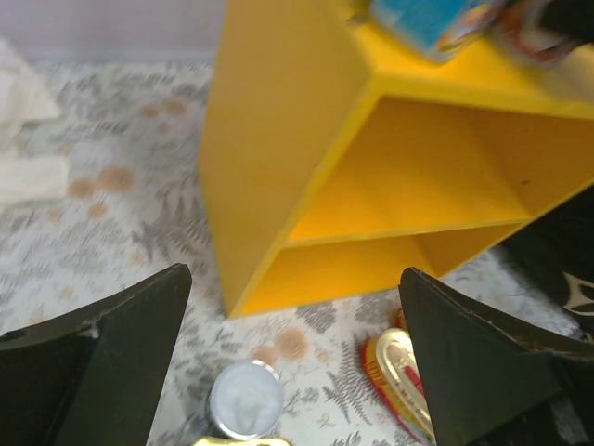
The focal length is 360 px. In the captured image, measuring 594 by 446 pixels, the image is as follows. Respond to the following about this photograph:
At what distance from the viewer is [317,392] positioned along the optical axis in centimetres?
42.1

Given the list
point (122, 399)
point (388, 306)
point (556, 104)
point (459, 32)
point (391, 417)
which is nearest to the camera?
point (122, 399)

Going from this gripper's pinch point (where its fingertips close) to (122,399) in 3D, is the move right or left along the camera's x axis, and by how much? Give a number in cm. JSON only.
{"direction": "left", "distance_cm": 4.3}

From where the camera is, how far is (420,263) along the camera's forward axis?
57.1cm

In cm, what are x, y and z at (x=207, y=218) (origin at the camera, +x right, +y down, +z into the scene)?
(-12.5, -1.3, 48.9)

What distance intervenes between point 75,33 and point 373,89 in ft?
1.91

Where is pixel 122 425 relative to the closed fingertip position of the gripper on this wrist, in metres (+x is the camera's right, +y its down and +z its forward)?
(-0.043, 0.033, -0.055)

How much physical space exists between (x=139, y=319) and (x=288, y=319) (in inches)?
14.38

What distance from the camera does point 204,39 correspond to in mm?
641

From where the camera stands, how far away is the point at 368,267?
0.54 m

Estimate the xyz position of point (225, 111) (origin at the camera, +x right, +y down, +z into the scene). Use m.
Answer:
(-0.075, -0.119, 0.367)

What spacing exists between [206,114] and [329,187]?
20.8cm

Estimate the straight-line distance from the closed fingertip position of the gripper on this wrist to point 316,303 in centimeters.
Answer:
34.4

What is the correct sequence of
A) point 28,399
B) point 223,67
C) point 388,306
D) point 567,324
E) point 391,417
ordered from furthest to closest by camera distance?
point 567,324
point 388,306
point 391,417
point 223,67
point 28,399

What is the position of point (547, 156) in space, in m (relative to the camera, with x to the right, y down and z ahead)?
(0.279, -0.080, 0.401)

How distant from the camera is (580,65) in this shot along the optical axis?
0.866 ft

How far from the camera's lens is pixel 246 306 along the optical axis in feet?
1.43

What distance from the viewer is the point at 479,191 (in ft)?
1.35

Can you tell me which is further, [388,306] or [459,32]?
[388,306]

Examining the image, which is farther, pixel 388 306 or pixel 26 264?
pixel 388 306

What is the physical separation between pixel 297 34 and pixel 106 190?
35.4cm

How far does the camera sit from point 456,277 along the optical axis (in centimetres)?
59.8

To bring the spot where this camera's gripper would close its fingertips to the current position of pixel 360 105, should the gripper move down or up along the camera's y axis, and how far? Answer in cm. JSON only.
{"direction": "up", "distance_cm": 7.8}

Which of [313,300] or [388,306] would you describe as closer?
[313,300]

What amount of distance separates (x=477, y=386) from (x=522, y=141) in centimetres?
42.9

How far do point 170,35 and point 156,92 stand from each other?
0.365 feet

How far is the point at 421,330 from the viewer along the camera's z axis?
0.392ft
